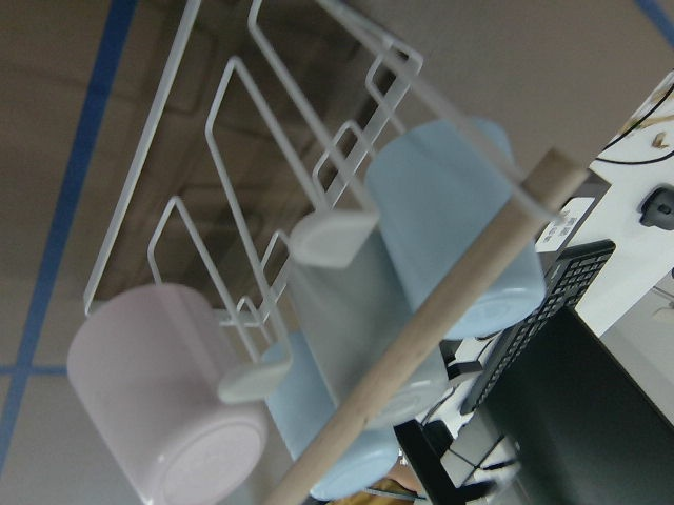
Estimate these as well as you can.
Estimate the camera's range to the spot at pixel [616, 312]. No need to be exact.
Approx. 102 cm
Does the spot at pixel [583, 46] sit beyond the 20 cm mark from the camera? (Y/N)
Y
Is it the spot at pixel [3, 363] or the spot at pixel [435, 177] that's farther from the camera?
The spot at pixel [3, 363]
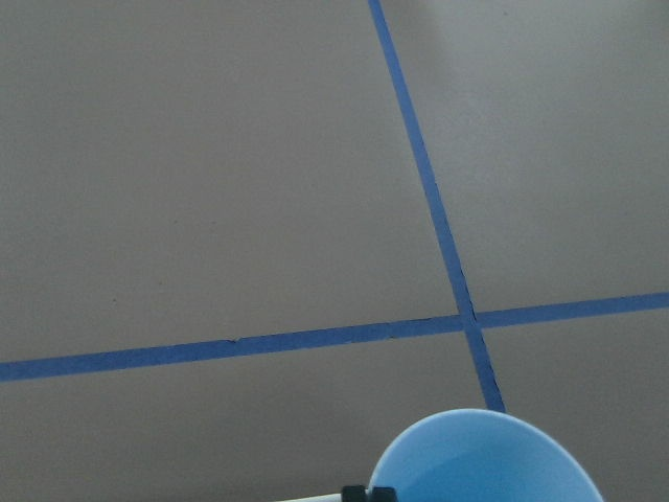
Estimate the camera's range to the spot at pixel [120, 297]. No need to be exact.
Approx. 26 cm
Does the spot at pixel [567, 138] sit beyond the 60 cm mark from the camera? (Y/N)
N
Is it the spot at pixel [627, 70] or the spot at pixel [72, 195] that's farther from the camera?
The spot at pixel [627, 70]
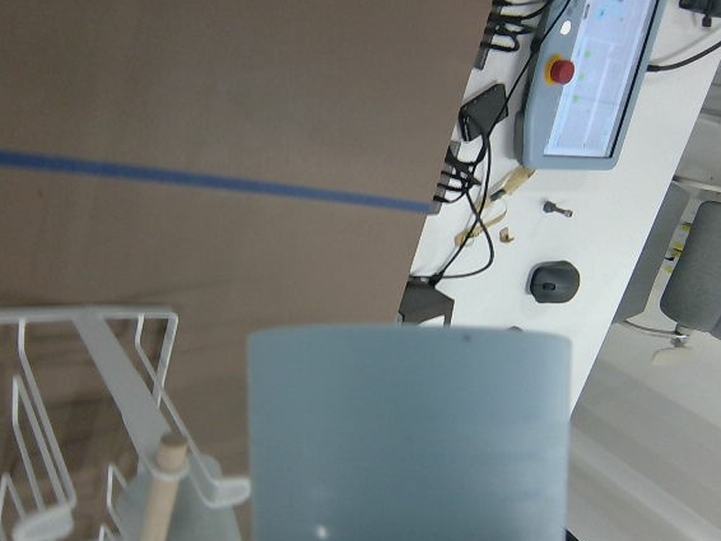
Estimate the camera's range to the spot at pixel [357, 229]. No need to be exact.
Approx. 53 cm
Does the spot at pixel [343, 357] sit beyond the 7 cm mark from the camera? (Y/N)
Y
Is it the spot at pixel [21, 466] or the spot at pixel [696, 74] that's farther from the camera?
The spot at pixel [696, 74]
